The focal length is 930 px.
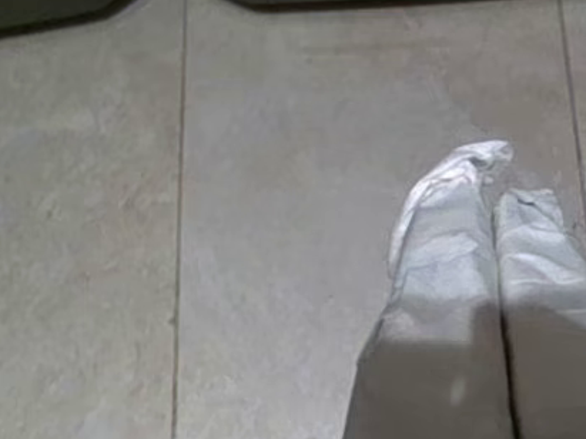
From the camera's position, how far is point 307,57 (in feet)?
2.89

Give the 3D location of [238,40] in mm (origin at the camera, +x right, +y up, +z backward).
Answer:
(-50, 171, -901)

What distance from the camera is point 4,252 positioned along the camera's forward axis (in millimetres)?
852

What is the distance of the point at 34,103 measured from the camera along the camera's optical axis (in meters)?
0.91

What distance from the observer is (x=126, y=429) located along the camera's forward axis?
77.5 centimetres

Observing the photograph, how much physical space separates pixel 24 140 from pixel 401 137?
1.140 feet

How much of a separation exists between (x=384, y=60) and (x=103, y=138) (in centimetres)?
26.9

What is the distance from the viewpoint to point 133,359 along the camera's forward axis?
79.7 centimetres

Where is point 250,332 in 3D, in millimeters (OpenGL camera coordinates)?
(-36, -95, -789)

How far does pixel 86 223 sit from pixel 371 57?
0.30m

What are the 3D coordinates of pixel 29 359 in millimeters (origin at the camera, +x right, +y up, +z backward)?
(-222, -119, -811)

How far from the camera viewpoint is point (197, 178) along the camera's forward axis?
2.796 ft

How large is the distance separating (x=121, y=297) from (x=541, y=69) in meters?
0.43

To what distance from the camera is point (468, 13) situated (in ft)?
2.87

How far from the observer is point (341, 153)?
0.84 m

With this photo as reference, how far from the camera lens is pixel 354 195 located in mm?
822
